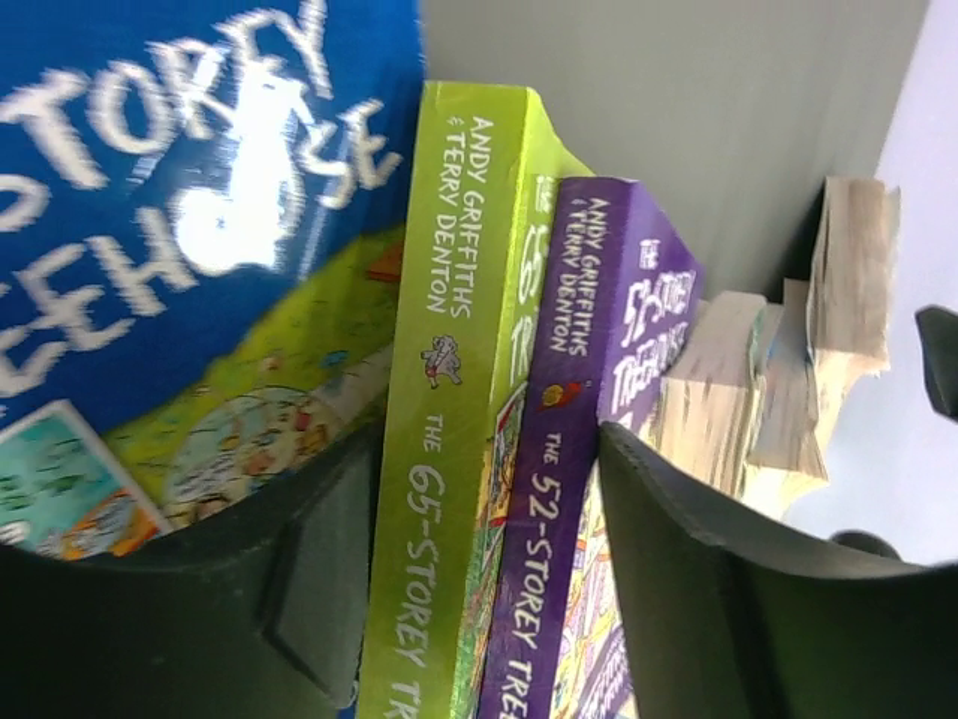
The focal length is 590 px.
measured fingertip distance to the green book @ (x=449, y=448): 0.03 m
